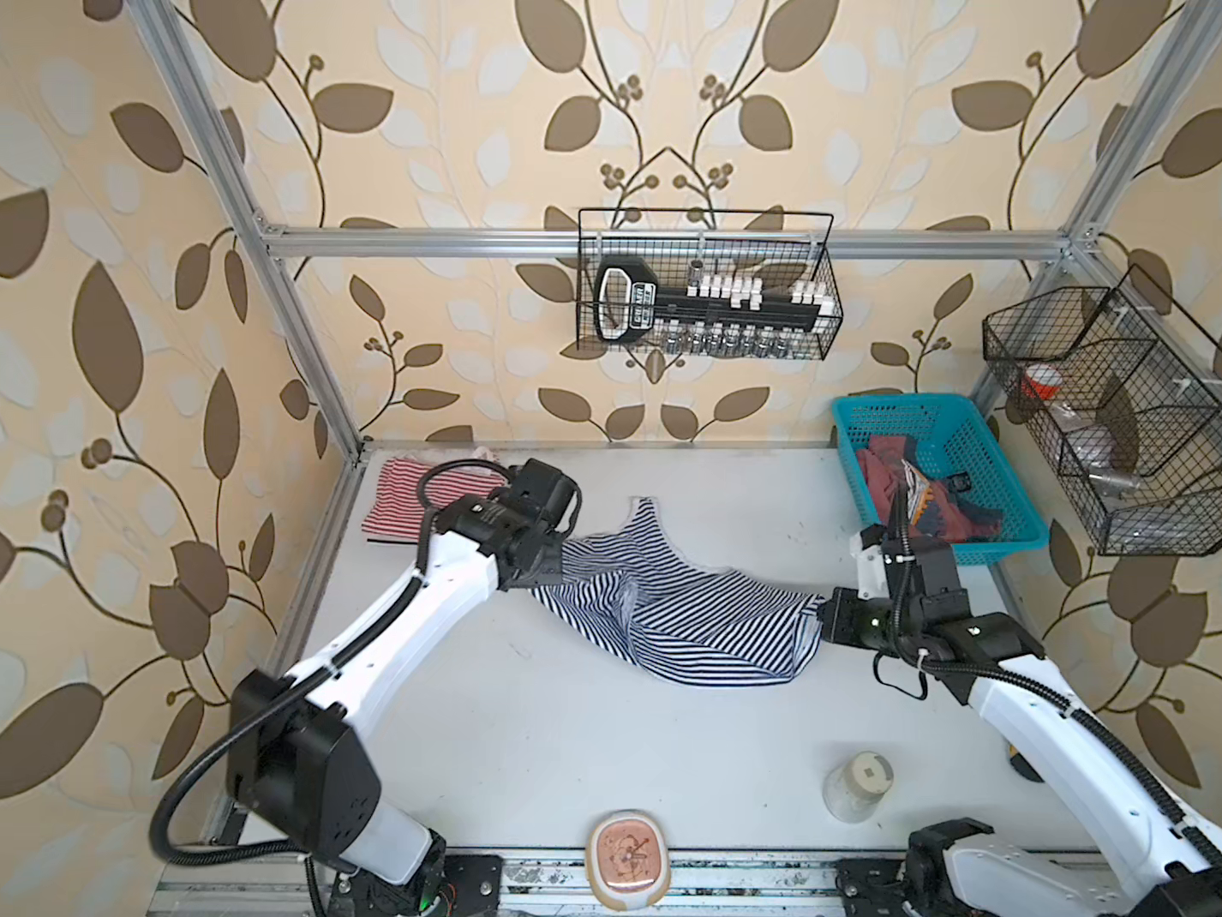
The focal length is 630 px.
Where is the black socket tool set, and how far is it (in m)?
(713, 314), 0.848 m
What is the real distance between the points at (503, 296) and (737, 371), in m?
0.43
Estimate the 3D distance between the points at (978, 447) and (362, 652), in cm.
108.2
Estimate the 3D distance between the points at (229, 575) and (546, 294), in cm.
63.4
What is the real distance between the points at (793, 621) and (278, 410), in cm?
87.5
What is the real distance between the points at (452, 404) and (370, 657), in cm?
79.9
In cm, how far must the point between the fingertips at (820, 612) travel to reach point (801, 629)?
3.5
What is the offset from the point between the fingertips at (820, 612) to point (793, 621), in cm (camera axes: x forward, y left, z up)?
1.8, 3.0, -1.6
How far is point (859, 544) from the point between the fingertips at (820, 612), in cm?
11.6
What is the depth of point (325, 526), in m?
1.17
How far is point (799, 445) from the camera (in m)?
1.29
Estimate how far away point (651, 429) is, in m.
1.24
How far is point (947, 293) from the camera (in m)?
1.01
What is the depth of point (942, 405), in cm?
117.7
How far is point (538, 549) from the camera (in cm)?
62.2
